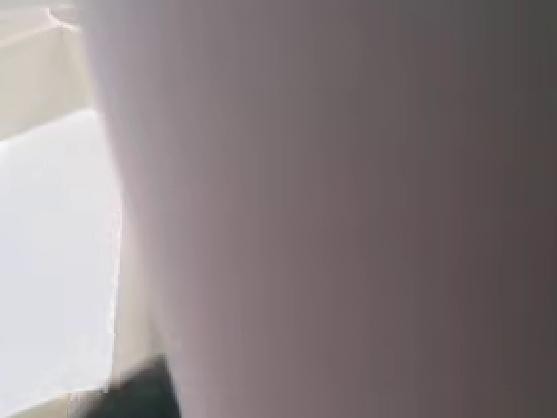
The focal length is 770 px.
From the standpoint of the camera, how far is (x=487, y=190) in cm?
4.6

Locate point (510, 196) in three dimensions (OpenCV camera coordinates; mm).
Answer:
(14, -1, 45)

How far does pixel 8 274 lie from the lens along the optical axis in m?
0.289

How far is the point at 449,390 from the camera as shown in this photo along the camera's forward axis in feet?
0.169

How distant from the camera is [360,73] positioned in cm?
4.7

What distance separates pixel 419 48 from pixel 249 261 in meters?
0.019

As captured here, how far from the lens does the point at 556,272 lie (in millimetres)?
46

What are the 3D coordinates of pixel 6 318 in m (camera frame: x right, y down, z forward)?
(-0.090, 0.037, 0.266)

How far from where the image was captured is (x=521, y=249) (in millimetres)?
46

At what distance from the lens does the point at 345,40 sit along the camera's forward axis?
4.7cm

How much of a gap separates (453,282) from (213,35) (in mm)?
22

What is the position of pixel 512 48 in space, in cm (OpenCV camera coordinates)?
(1.3, -0.9, 4.3)

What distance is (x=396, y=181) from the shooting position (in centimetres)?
4.8

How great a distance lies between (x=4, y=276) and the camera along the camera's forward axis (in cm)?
28.8
